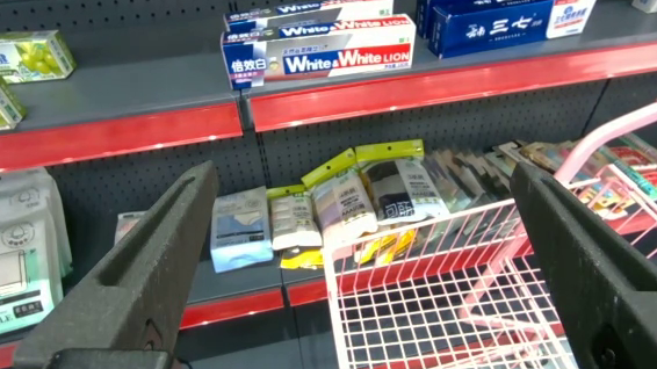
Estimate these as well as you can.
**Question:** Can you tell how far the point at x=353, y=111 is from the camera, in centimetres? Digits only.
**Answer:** 46.8

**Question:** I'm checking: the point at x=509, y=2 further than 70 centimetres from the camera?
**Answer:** No

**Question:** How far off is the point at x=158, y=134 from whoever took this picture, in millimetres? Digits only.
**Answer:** 437

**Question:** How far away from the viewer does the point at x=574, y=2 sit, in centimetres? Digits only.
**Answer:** 51.4

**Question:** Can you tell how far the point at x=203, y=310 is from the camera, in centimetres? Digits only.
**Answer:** 73.3

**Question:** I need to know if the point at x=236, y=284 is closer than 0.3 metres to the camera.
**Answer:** No

